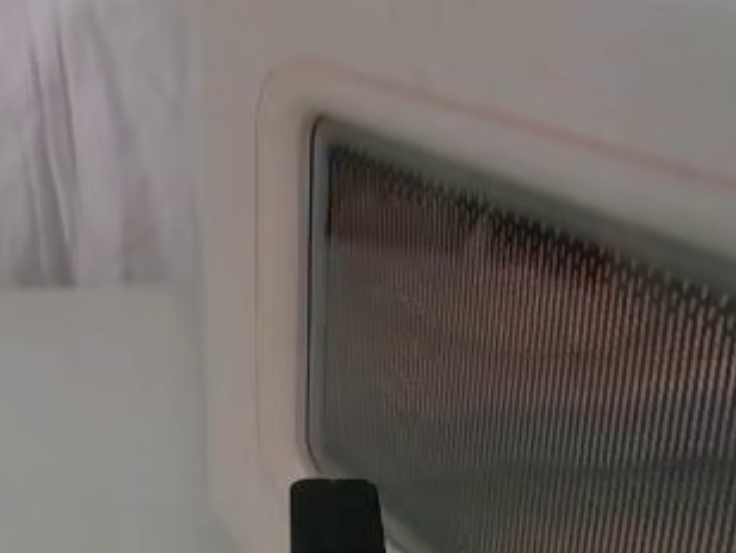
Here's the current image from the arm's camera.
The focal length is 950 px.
How much is the distance from the surface at (170, 67) to the surface at (5, 115)?
0.123 metres.
How far is the surface at (513, 146) from where the picture was taken?
0.215 metres.
How far does the camera sit from the surface at (170, 67)?
0.656 metres.
what's the real distance the surface at (599, 168) to the surface at (470, 22)
0.047 metres.
Which sits further from the lens, the surface at (599, 168) or the surface at (5, 115)?
The surface at (5, 115).
